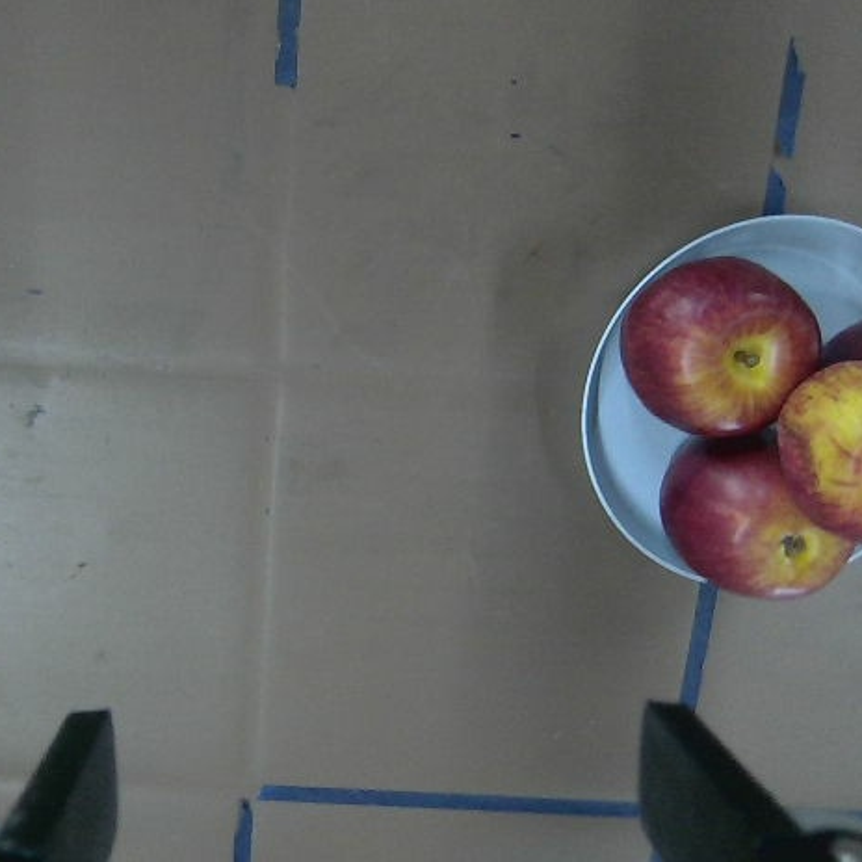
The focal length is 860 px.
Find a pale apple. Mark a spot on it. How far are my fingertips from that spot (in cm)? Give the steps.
Where the fingertips would meet: pixel (372, 729), depth: about 16.0 cm
Pale apple: pixel (838, 420), depth: about 33.2 cm
Ahead = object depth - fingertip depth = 33.2 - 16.0 = 17.2 cm
Right of the fingertips: about 19.3 cm
Down from the fingertips: about -5.7 cm
Straight-line distance = sqrt(ahead^2 + right^2 + down^2) = sqrt(17.2^2 + 19.3^2 + (-5.7)^2) = 26.5 cm
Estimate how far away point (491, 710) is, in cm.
46.9
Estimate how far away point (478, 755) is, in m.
0.475
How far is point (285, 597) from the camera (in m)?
0.453
